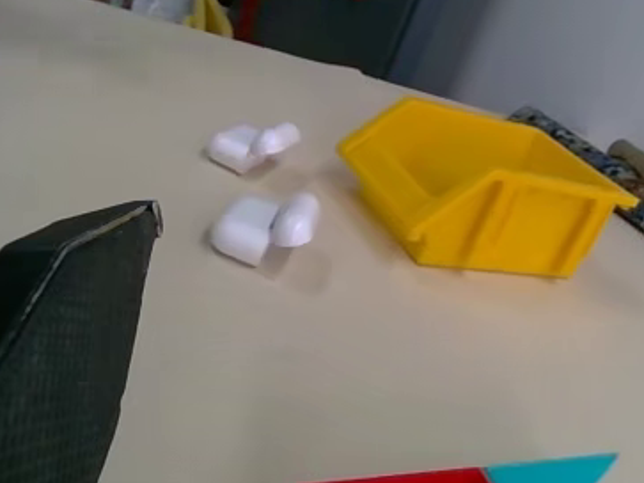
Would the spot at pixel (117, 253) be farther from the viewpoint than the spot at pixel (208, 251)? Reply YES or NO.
NO
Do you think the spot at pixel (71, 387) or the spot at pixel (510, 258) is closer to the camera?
The spot at pixel (71, 387)
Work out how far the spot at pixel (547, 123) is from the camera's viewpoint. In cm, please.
85.4cm
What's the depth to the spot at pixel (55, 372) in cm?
7.1cm
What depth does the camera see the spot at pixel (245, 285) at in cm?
38.2cm
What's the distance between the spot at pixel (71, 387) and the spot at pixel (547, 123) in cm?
85.4cm
